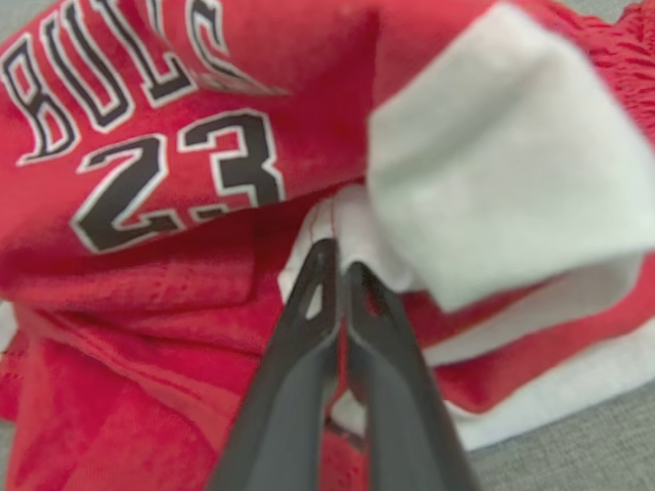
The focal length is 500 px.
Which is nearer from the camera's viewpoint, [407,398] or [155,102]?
[407,398]

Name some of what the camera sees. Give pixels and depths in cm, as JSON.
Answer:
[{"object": "garment", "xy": [133, 183], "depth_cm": 8.6}]

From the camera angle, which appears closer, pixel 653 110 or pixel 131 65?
pixel 131 65

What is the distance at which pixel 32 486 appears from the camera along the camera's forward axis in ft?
0.303

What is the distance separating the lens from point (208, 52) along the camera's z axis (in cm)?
7.7

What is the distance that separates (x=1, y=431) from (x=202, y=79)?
0.099 meters

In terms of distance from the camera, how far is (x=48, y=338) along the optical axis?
0.106 m

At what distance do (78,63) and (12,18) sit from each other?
20.6cm

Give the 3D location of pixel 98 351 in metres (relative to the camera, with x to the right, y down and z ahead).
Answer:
(-0.046, 0.021, 0.102)

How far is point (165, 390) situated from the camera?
0.326 feet

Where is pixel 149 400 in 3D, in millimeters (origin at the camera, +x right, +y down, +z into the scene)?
(-36, 32, 103)

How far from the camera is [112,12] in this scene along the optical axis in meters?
0.083

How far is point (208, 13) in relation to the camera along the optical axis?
0.075 m

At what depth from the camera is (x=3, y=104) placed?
0.315 ft

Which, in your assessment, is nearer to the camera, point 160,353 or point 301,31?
point 301,31

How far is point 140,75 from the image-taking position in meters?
0.089

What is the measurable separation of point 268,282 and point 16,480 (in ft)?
0.203

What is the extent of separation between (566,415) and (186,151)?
10.7 cm
